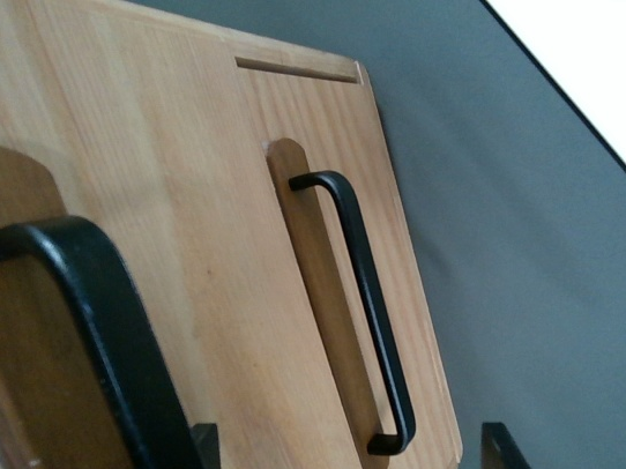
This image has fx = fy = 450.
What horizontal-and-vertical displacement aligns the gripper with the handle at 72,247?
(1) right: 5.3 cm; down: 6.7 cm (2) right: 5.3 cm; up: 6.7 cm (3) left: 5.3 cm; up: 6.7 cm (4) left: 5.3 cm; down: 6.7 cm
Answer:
(3) left: 5.3 cm; up: 6.7 cm
